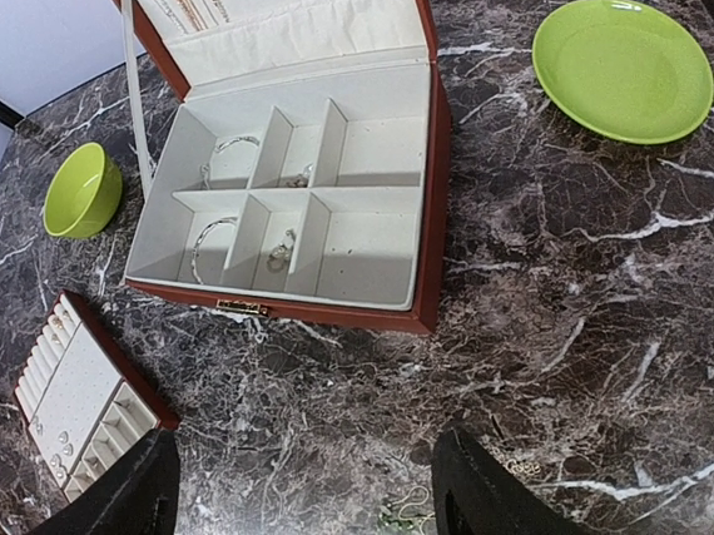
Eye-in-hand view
Q1. left or right for the lime-green plate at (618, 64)
A1. Right.

Q2. If the end effector travels 40 centimetres straight along where it's pointed, does it stop short of the box at (297, 197)? Return a boolean.
A2. False

Q3. How far forward must the end effector still travel before its fingertips come level with the lime-green plate in centimetres? Round it. Say it as you would aloud.
A3. Twenty-three centimetres.

